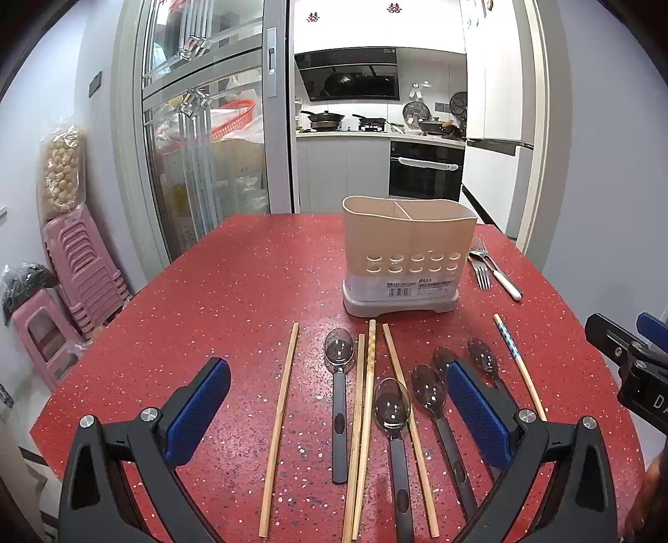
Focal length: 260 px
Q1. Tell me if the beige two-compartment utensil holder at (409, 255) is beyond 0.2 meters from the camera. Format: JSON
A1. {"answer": true}

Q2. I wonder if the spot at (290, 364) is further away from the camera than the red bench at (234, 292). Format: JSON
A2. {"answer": false}

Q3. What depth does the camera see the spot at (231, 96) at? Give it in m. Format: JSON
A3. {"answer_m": 0.573}

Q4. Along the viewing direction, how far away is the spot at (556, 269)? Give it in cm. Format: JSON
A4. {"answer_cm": 47.7}

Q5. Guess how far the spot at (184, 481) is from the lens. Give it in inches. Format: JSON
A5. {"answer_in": 5.4}

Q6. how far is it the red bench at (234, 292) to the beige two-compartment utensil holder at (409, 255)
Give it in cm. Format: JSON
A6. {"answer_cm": 25.7}

